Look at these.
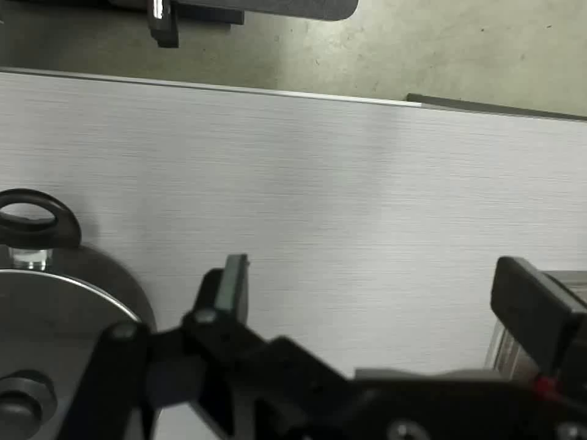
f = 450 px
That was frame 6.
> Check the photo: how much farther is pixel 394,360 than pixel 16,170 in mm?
Approx. 191 mm.
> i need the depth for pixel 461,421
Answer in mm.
Approx. 85 mm.
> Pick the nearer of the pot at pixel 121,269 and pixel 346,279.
The pot at pixel 121,269.
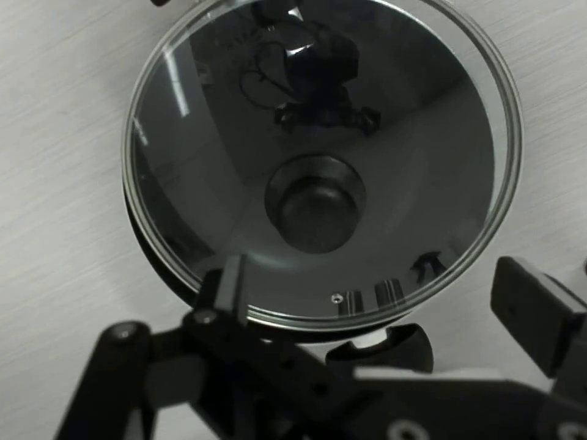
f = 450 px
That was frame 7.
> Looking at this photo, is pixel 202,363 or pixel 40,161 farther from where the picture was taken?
Pixel 40,161.
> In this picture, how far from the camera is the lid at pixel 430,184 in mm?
Approx. 356 mm.
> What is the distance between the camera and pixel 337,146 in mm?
Approx. 388 mm.
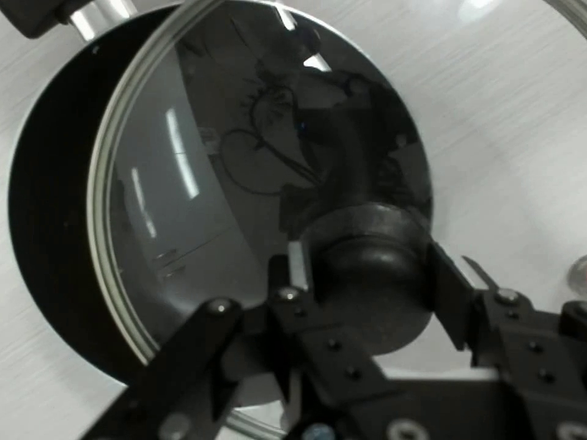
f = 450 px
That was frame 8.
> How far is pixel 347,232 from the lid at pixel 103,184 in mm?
Approx. 119 mm.
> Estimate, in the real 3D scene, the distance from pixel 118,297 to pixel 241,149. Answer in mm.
Approx. 95 mm.
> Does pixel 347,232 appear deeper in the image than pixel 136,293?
No.
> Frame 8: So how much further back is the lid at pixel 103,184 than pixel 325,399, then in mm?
Approx. 122 mm.
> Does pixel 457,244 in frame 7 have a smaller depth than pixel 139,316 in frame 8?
No.
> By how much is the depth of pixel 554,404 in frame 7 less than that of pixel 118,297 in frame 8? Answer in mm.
141 mm.
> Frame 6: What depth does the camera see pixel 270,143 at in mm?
Approx. 506 mm.
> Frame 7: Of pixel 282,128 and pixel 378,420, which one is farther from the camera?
Pixel 282,128.
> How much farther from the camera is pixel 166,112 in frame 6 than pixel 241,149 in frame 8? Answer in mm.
256 mm.
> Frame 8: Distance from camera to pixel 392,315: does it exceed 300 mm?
No.
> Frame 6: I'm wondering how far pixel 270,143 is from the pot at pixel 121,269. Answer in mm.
Approx. 212 mm.
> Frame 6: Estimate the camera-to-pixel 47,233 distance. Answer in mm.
Approx. 409 mm.
